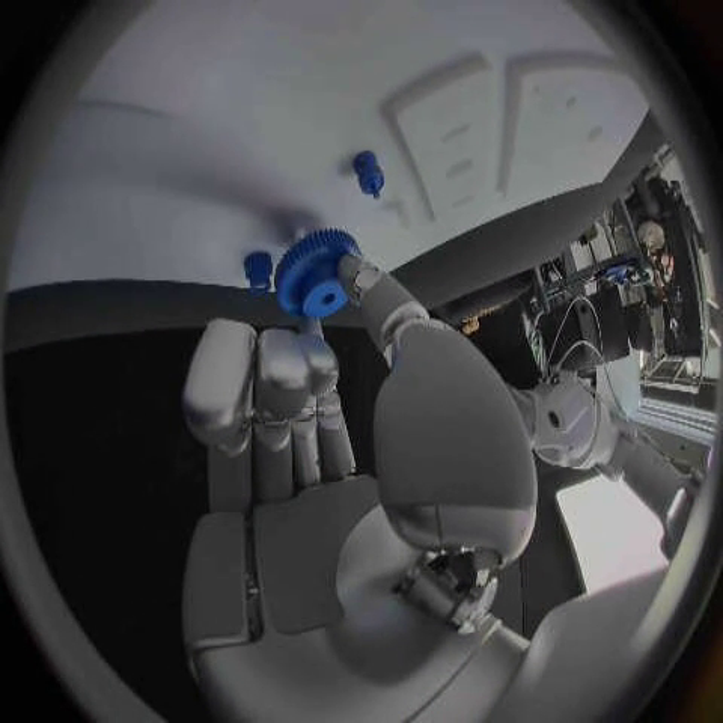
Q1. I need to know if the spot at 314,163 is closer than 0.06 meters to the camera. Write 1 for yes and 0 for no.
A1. 0

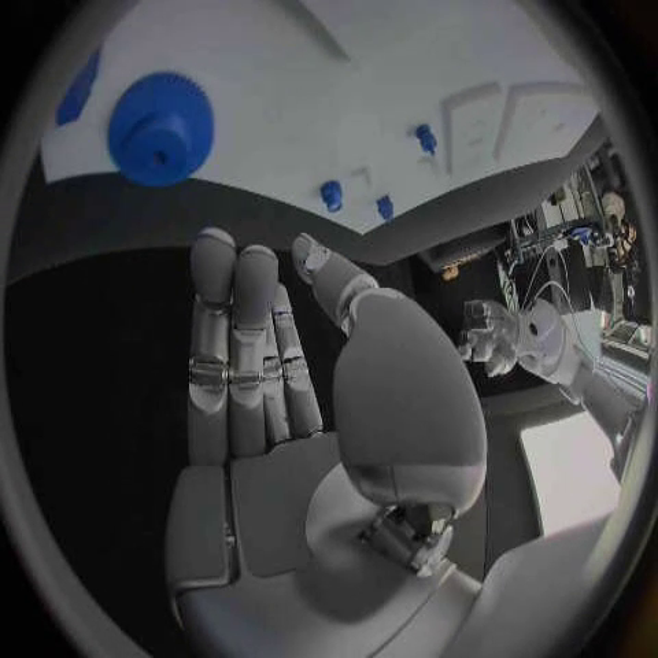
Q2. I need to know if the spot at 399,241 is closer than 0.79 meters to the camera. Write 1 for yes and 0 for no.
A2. 1

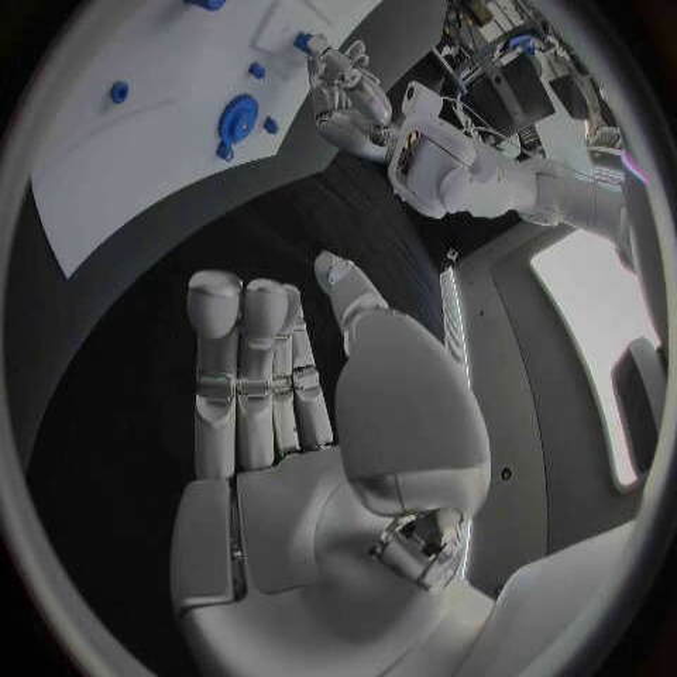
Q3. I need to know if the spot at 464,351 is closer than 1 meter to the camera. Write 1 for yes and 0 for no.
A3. 0

